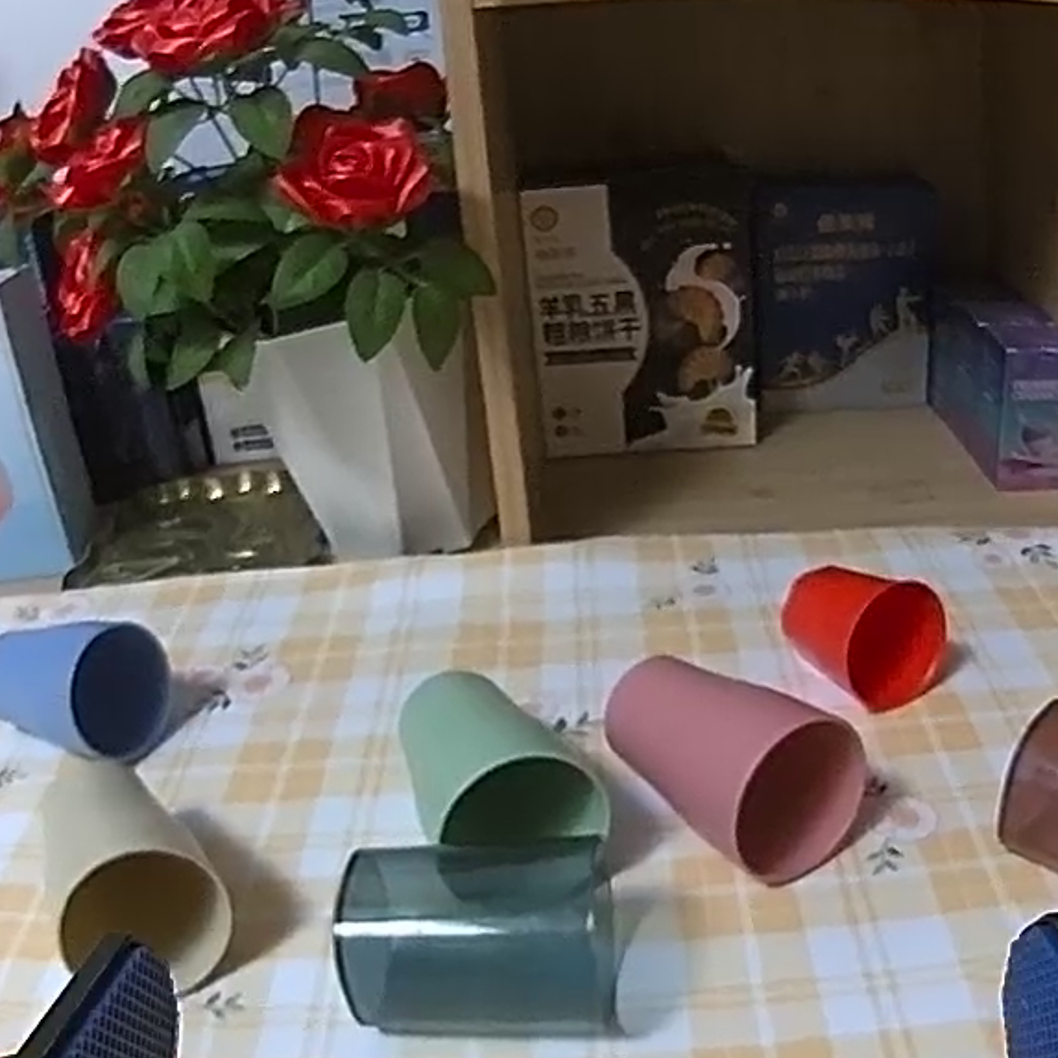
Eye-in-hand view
Which way would you flick the dark teal translucent cup at pixel (477, 942), left or right from the camera's view, to widen its gap to the pink cup at pixel (735, 767)?
left
If sunlight bounced off a mirror at the small red cup at pixel (865, 632) and landed on the dark teal translucent cup at pixel (477, 942), which way in the frame would the reflected light travel, left or right?
left
A person faces the camera. To push the pink cup at pixel (735, 767) toward the blue cup at pixel (78, 689), which way should they slide it, their right or left?
right
To tow the blue cup at pixel (78, 689) closer to the centre of the photo, which side of it should the rope be tied to, left or right?
right
Would 'it's to the left of the green cup at pixel (497, 761)' be a correct hint for locating the small red cup at pixel (865, 632) in this photo?
no
With y measured upward from the image's bottom edge, which of the dark teal translucent cup at pixel (477, 942) or the small red cup at pixel (865, 632) comes first when sorting by y descending?
the small red cup
